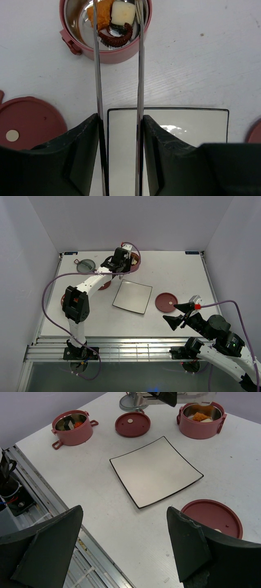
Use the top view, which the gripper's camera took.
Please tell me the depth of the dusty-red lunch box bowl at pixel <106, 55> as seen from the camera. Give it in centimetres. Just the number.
25.9
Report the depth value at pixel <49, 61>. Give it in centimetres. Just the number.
31.0
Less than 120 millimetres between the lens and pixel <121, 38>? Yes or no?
No
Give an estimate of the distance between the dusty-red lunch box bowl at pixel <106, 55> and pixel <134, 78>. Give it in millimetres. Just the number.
77
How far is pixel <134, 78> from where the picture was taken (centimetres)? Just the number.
31.3
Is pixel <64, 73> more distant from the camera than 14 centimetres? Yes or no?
Yes
